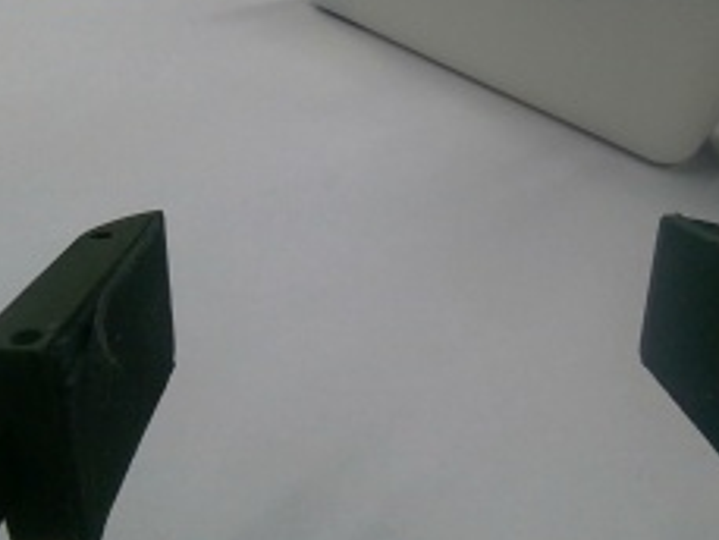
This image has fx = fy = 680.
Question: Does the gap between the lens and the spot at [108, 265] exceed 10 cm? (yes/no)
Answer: no

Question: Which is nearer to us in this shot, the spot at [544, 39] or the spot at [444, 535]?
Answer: spot at [444, 535]

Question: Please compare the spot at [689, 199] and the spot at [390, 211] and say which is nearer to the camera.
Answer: spot at [390, 211]

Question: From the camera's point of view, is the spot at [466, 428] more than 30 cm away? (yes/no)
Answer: no

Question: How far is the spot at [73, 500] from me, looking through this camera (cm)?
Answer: 6.8

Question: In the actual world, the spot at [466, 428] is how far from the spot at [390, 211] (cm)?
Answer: 10.9

